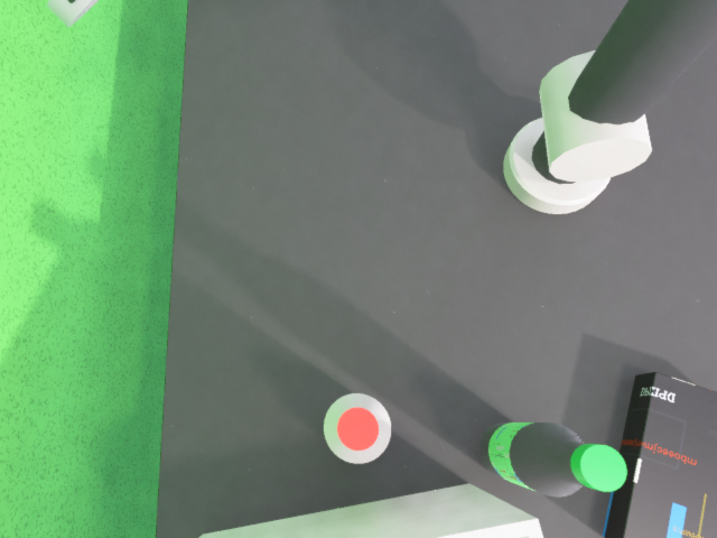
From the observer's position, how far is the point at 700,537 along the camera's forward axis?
0.529 m

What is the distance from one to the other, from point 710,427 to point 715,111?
41.1 centimetres

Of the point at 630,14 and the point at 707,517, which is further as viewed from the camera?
the point at 707,517

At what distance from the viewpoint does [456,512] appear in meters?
0.435

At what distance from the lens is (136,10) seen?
0.923 metres

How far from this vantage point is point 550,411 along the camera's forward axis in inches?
23.68

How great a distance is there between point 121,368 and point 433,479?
520 mm

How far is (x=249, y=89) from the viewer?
723mm

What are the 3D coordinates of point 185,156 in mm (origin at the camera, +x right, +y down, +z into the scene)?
(-240, -156, 692)

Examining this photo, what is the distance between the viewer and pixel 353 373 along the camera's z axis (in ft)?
2.003

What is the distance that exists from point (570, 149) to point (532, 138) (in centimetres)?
13.4

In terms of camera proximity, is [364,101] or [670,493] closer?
[670,493]

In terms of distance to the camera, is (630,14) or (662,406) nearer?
(630,14)

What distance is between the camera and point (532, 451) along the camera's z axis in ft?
1.445

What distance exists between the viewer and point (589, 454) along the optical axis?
370 millimetres

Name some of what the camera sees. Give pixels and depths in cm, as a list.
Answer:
- bottle [357,428]: 37.2 cm

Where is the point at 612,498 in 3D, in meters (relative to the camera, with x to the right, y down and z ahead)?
(0.267, 0.243, 0.572)

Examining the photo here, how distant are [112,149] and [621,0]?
2.595 feet
